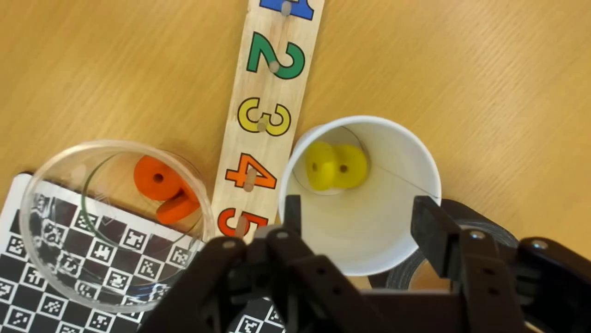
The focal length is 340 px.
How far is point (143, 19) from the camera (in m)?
0.248
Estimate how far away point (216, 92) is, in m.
0.265
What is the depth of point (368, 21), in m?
0.262
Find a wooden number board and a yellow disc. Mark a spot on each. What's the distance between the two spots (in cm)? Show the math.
Wooden number board: pixel (282, 22), depth ~ 24.6 cm
Yellow disc: pixel (321, 156), depth ~ 25.5 cm
Gap across the image ~ 10.1 cm
Depth gap = 25.5 - 24.6 = 0.9 cm
Distance = sqrt(gap across the image**2 + depth gap**2) = sqrt(10.1**2 + 0.9**2) = 10.1 cm
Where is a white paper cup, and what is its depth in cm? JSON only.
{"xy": [356, 218], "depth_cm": 24.2}
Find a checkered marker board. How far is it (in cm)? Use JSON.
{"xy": [38, 310], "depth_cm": 28.0}
